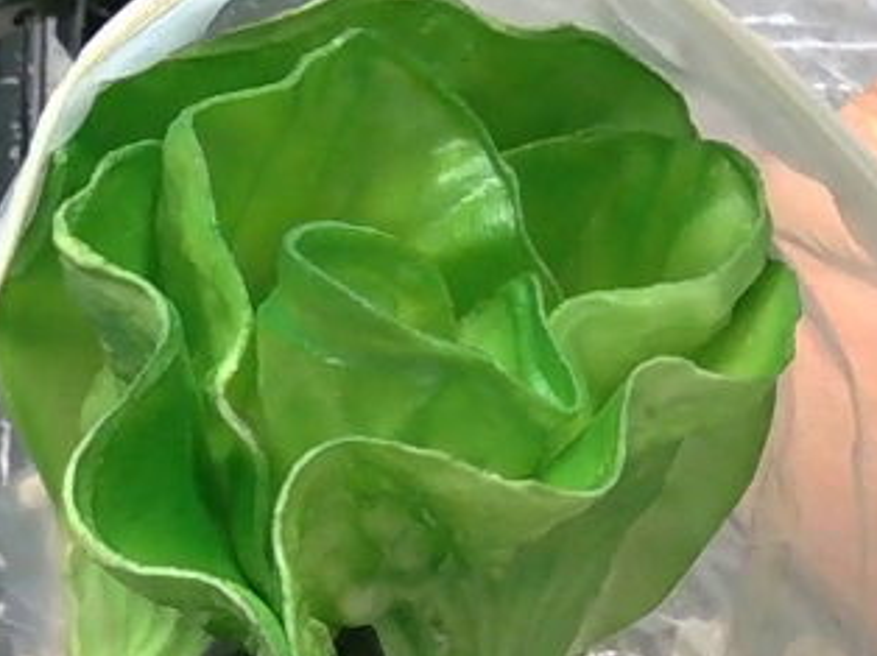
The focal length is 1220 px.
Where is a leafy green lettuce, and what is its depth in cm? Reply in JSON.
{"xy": [398, 314], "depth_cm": 12.6}
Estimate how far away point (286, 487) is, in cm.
10.6
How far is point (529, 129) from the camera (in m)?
0.155
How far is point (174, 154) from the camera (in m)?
0.130
